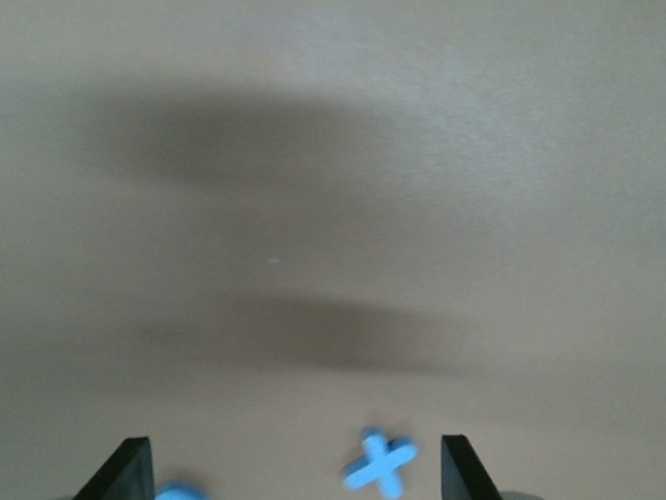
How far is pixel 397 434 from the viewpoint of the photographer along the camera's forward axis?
241 millimetres

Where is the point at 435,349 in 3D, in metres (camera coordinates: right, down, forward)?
(0.048, 0.047, 0.230)

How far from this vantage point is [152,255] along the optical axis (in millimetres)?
219

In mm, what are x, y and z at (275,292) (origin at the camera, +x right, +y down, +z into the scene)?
(-26, 19, 223)

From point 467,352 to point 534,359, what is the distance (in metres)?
0.03

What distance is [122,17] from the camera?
0.20 metres

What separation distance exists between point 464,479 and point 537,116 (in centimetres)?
15.1

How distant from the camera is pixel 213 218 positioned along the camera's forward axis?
8.46 inches

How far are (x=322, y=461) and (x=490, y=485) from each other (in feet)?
0.47

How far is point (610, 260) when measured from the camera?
220 millimetres

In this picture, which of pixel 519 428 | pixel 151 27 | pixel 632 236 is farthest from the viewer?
pixel 519 428

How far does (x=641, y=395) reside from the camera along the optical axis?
0.24 metres

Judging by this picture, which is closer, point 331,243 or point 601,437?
point 331,243

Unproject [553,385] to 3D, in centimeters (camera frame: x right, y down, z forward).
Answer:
(10.7, 6.5, 23.5)

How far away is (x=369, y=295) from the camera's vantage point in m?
0.22

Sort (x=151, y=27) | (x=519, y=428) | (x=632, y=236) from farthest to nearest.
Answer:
(x=519, y=428), (x=632, y=236), (x=151, y=27)

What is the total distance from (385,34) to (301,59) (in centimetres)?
3.5

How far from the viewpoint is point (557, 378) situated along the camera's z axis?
0.23m

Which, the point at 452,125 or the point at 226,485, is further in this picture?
the point at 226,485

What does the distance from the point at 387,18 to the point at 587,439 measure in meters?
0.22

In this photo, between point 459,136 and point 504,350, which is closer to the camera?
point 459,136

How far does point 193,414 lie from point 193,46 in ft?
0.55

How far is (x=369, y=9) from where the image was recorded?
19.5 cm
